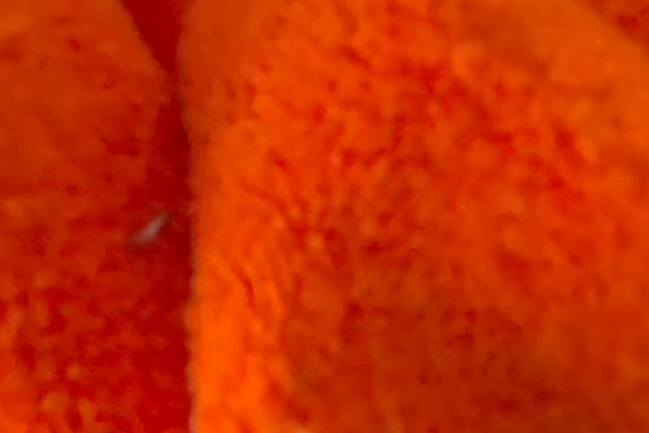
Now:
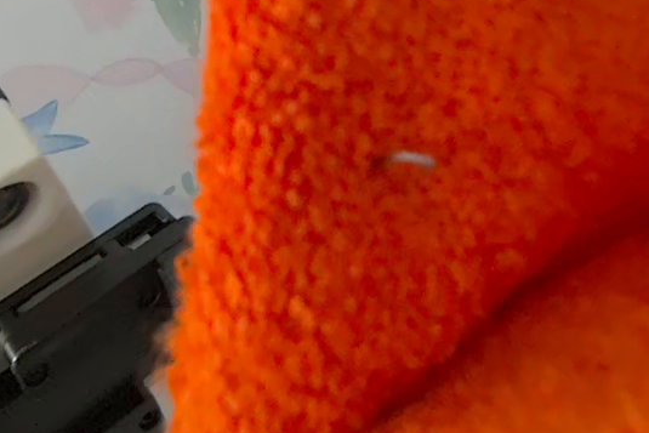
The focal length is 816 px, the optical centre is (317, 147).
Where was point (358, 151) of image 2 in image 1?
moved
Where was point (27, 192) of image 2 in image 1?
moved
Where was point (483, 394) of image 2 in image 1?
moved
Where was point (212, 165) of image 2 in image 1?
moved
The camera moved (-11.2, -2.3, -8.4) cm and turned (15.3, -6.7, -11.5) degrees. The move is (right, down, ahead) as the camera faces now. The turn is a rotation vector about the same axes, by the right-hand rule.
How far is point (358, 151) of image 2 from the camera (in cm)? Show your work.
Same point in image 1: it moved, so can't triangulate
Depth ≈ 6.8 cm
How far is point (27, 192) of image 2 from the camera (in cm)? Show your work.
Same point in image 1: it moved, so can't triangulate
Depth ≈ 20.8 cm
